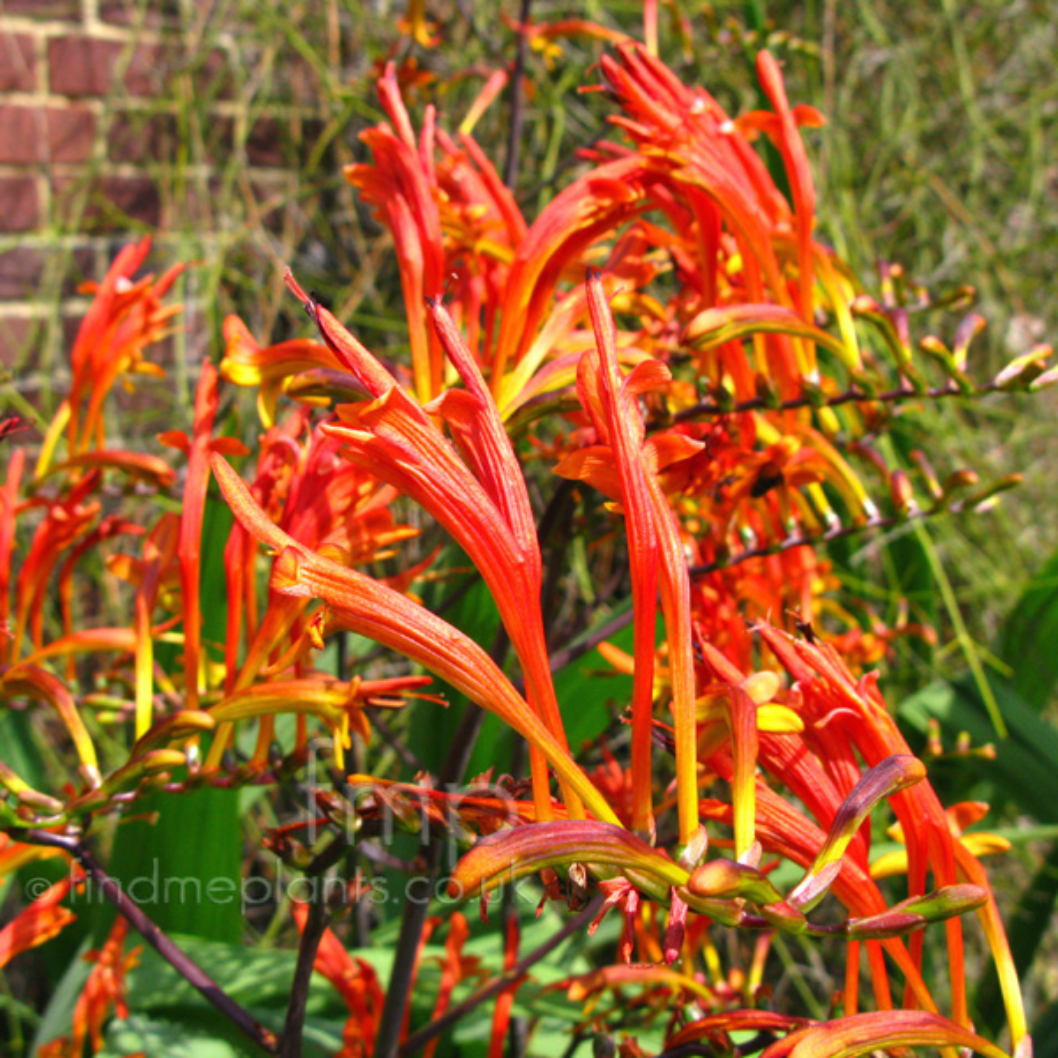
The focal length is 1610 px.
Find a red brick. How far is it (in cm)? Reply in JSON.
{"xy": [104, 64], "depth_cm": 173.9}
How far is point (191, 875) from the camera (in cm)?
113.4
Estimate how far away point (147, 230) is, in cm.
176.9
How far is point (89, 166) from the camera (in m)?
1.72
